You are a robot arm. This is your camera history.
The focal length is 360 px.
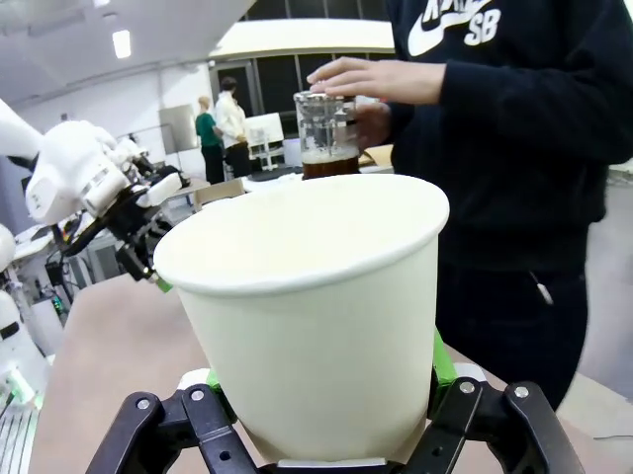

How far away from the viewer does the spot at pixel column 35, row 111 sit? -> 455.5 centimetres
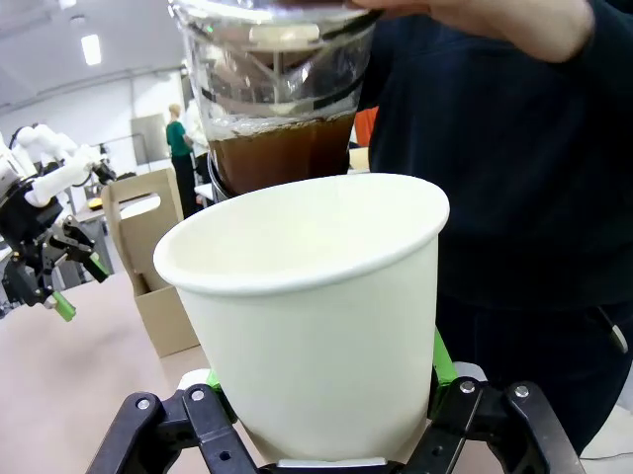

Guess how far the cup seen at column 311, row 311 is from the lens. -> 6.7 centimetres
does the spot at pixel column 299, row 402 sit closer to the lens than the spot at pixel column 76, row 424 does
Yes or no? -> yes
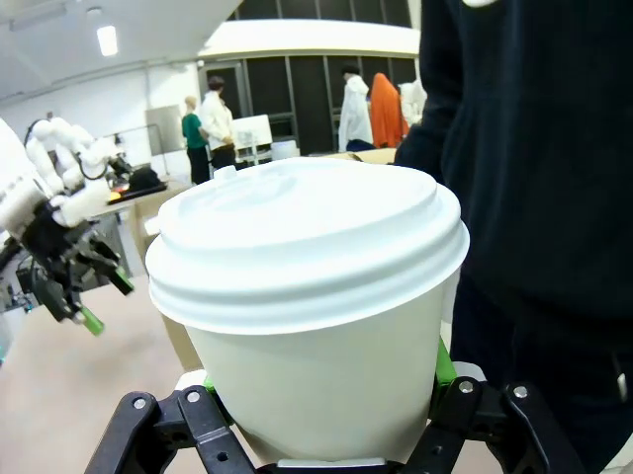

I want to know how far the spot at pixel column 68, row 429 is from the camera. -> 33.4 centimetres
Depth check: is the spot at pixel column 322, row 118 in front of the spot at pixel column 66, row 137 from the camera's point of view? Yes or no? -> no
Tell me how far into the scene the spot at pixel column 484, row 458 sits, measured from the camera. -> 26.7 centimetres
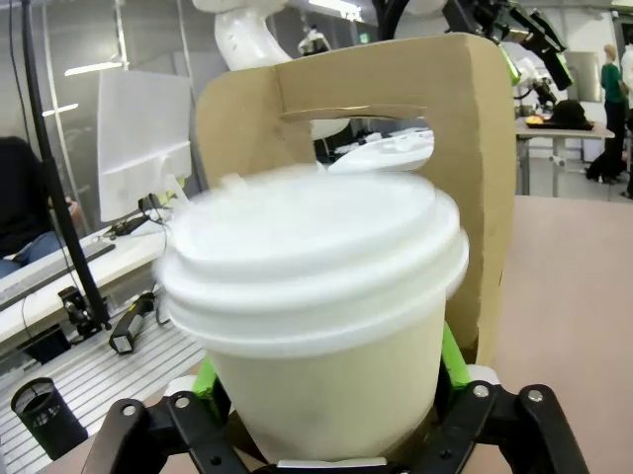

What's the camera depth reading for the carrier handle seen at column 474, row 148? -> 12.0 centimetres
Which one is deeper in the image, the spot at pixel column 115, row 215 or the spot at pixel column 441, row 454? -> the spot at pixel column 115, row 215
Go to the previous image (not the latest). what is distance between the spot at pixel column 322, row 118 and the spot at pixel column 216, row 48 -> 240.4 centimetres
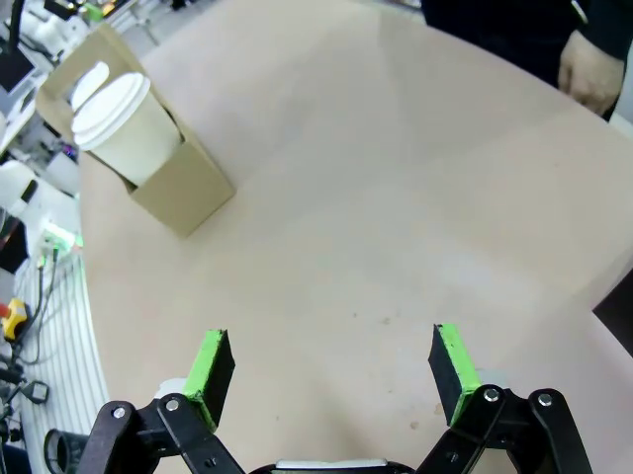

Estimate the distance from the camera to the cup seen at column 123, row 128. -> 27.1 centimetres
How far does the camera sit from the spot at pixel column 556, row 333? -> 21.9 centimetres
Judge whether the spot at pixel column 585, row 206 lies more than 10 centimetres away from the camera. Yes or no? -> yes
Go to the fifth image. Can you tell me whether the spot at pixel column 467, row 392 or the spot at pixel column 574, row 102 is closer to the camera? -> the spot at pixel column 467, row 392
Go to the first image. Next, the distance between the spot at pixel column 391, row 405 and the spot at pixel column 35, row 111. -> 703.4 centimetres
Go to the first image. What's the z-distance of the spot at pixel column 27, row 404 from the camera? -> 57.6 centimetres
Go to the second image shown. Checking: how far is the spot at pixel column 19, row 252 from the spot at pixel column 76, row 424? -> 21.4 centimetres
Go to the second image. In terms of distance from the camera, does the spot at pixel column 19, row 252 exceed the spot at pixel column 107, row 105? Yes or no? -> no
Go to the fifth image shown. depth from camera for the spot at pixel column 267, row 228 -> 35.7 centimetres
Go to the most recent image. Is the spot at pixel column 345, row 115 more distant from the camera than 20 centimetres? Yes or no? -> yes
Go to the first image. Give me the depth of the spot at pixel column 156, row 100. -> 551.8 centimetres
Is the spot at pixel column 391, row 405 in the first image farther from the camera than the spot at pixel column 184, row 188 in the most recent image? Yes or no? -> no
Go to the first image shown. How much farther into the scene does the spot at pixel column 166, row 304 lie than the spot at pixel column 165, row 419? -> 61.6 centimetres
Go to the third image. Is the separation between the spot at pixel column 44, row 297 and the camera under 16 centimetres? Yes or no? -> no
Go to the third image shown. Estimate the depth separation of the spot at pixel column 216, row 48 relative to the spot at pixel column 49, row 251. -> 498.9 centimetres
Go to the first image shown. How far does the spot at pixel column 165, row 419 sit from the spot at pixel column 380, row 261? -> 7.7 centimetres
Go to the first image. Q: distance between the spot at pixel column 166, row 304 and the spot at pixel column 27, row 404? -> 44.6 centimetres
